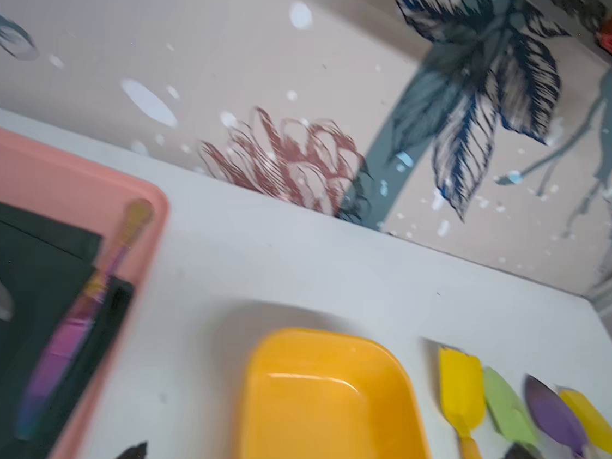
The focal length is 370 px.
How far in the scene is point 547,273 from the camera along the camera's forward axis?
74.0 centimetres

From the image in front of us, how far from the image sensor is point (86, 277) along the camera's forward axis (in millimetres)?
330

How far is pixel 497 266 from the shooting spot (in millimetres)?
704

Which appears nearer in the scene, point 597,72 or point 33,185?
point 33,185

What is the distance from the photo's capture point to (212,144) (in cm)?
49.6

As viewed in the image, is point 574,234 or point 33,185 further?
point 574,234

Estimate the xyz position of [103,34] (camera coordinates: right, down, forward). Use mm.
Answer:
(-209, -189, 409)

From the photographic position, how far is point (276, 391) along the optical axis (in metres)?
0.335

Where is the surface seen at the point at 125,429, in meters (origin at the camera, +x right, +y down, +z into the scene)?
(-0.135, 0.142, 0.276)

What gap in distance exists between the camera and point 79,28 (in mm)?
403

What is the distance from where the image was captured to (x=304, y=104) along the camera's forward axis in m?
0.475

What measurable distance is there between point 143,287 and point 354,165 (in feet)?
1.053

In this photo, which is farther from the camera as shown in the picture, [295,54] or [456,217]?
[456,217]

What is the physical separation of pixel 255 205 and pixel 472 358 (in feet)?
1.102

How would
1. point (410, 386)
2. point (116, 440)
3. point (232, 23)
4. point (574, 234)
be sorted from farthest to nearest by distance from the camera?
point (574, 234), point (232, 23), point (410, 386), point (116, 440)

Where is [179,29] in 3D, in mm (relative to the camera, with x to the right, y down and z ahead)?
(-132, -197, 412)

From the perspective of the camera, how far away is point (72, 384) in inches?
10.89

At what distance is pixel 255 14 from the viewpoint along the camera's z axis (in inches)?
16.09

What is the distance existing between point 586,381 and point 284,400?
54.2 centimetres

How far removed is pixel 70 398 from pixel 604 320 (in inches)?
38.03

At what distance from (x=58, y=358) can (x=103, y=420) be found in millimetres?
56

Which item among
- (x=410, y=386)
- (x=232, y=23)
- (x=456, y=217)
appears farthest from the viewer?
(x=456, y=217)

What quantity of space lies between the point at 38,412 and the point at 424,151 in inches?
19.96
